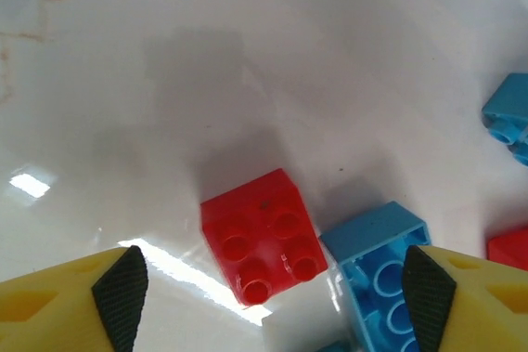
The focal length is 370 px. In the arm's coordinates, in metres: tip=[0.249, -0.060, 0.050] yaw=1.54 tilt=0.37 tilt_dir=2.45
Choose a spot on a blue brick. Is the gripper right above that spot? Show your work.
Blue brick: at (379, 263)
Going straight down, the gripper lands at: (260, 235)
Gap right in the image ≈ 0.038 m
Gap up in the image ≈ -0.012 m
Image right, in the arm's axes = (cos(yaw), sin(yaw)) = (cos(1.54), sin(1.54)) = (0.031, 1.000)
Image up, in the arm's axes = (-sin(yaw), cos(yaw)) = (-1.000, 0.031)
Move = gap right · image right + gap up · image up = 0.038 · (0.031, 1.000) + (-0.012) · (-1.000, 0.031) = (0.013, 0.038) m
New position = tip + move = (0.249, -0.060) + (0.013, 0.038) = (0.262, -0.022) m
Length of the move = √(0.013² + 0.038²) = 0.040 m
Lined up (within 0.02 m)? 0.040 ≥ 0.02, so no
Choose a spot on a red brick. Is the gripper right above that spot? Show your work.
Red brick: at (263, 249)
Going straight down, the gripper lands at: (260, 235)
Gap right in the image ≈ 0.001 m
Gap up in the image ≈ -0.004 m
Image right, in the arm's axes = (cos(yaw), sin(yaw)) = (cos(1.54), sin(1.54)) = (0.031, 1.000)
Image up, in the arm's axes = (-sin(yaw), cos(yaw)) = (-1.000, 0.031)
Move = gap right · image right + gap up · image up = 0.001 · (0.031, 1.000) + (-0.004) · (-1.000, 0.031) = (0.004, 0.001) m
New position = tip + move = (0.249, -0.060) + (0.004, 0.001) = (0.253, -0.059) m
Length of the move = √(0.004² + 0.001²) = 0.004 m
Lined up (within 0.02 m)? 0.004 < 0.02, so yes
